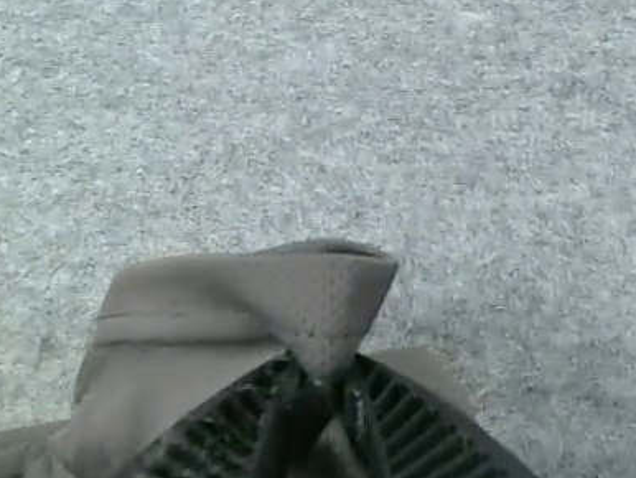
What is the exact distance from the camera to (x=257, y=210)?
0.972 ft

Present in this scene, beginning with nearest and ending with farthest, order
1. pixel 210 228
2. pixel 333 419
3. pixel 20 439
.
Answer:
1. pixel 333 419
2. pixel 20 439
3. pixel 210 228

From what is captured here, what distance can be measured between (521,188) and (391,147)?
0.182ft

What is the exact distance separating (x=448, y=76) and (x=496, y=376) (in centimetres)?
13.5

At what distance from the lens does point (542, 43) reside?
32.1 centimetres

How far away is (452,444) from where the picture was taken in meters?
0.106

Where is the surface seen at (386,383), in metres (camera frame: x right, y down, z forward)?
(0.012, 0.025, 0.127)

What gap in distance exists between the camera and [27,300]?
0.289 metres

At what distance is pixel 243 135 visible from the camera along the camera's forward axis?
1.038 feet

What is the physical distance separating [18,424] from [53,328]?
0.115 ft

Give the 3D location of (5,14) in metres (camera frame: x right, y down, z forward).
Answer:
(-0.148, -0.107, 0.371)

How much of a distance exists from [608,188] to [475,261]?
60 millimetres

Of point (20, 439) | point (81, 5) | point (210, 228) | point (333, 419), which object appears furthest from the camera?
point (81, 5)

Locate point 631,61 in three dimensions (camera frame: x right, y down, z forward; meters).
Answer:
(0.133, -0.075, 0.309)

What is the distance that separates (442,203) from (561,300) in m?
0.059

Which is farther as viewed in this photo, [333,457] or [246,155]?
[246,155]

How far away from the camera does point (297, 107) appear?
0.321 metres

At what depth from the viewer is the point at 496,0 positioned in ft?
1.107

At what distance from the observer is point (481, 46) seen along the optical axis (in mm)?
325

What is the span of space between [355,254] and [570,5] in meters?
0.246

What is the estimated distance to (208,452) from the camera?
0.107 m

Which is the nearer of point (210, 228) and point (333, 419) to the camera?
point (333, 419)
